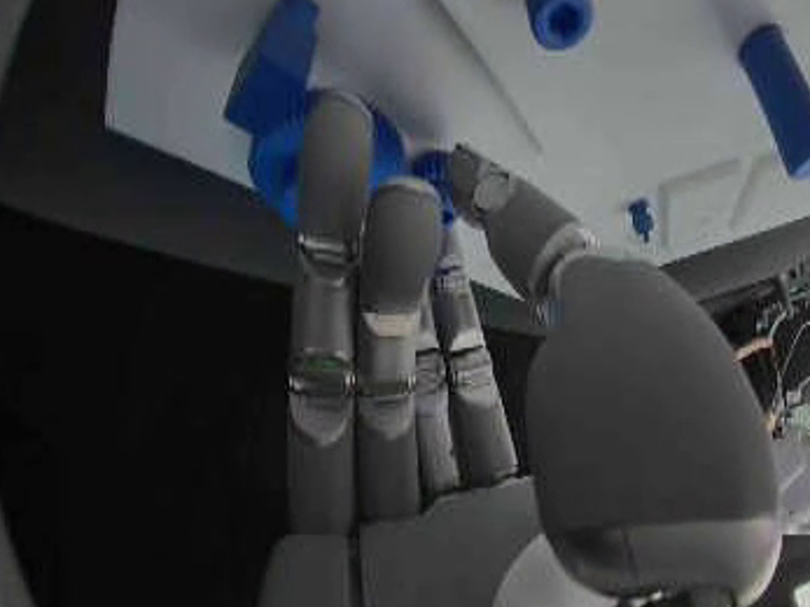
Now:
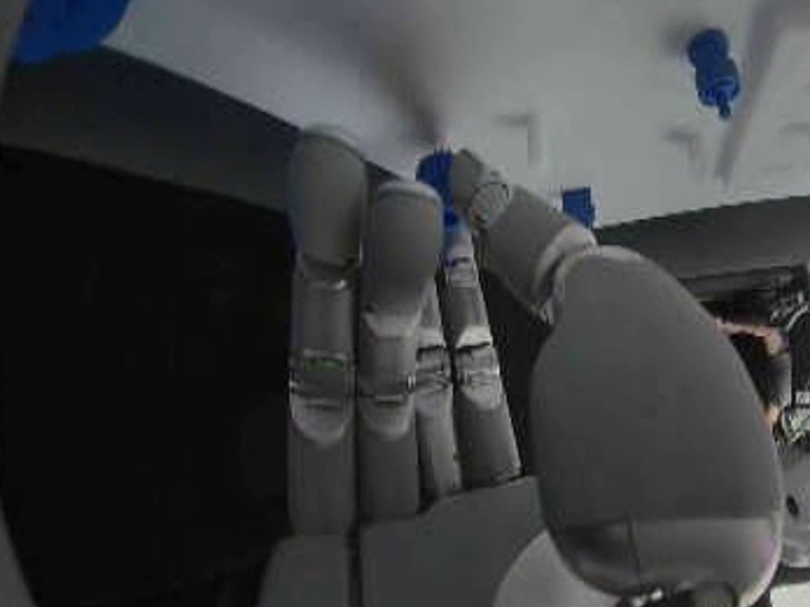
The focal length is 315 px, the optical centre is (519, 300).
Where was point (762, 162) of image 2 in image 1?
[688, 237]
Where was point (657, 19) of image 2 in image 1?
[611, 203]
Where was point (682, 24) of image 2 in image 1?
[624, 201]
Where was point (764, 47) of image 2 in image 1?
[666, 200]
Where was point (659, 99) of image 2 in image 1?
[617, 227]
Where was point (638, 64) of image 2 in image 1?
[604, 218]
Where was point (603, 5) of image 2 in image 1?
[586, 204]
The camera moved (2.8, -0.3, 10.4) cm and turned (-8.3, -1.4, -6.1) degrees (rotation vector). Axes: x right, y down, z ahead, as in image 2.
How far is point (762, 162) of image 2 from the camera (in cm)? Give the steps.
Match in image 1: (688, 237)
Lens distortion: too large to triangulate
Depth ~ 13.3 cm
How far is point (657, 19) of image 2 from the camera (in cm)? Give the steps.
Match in image 1: (611, 203)
Lens distortion: too large to triangulate
Depth ~ 7.2 cm
